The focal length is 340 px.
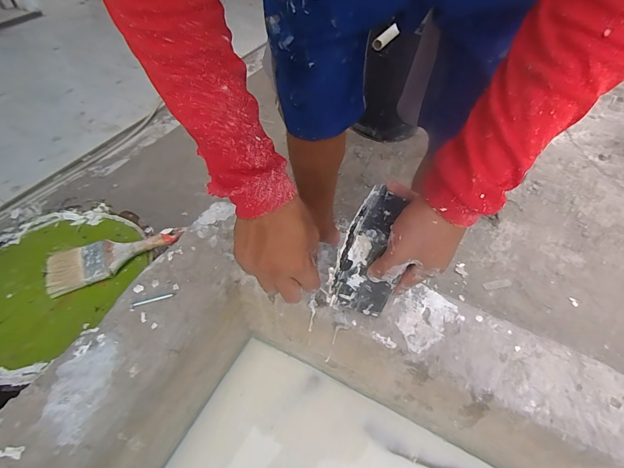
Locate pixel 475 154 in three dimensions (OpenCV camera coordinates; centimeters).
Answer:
(12.5, -6.1, 25.9)

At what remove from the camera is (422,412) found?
0.496 m

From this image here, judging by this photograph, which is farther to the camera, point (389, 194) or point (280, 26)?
point (280, 26)

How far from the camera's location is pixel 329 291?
0.394 m

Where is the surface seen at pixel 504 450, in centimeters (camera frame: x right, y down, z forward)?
(25.5, 28.7, 45.2)

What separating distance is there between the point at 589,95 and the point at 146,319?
0.456 metres

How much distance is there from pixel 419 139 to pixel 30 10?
1.820 meters

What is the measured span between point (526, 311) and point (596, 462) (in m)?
0.453

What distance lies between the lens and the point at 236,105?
0.283 meters

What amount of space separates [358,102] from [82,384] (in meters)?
0.534

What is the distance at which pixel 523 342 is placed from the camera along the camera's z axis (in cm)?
40.5

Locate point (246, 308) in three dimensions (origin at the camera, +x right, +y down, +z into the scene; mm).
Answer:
(-100, 114, 521)

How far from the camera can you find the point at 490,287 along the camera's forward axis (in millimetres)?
796

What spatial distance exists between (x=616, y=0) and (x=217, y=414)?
637 millimetres

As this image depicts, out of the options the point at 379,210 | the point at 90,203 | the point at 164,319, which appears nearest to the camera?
the point at 379,210

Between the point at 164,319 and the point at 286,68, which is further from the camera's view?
the point at 286,68

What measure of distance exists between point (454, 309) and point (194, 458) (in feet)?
1.411

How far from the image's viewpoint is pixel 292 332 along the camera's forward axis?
51.3 centimetres

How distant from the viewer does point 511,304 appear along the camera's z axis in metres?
0.776

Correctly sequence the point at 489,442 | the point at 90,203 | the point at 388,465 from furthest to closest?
the point at 90,203, the point at 388,465, the point at 489,442

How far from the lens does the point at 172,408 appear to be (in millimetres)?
442

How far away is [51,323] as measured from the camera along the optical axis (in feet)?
1.554
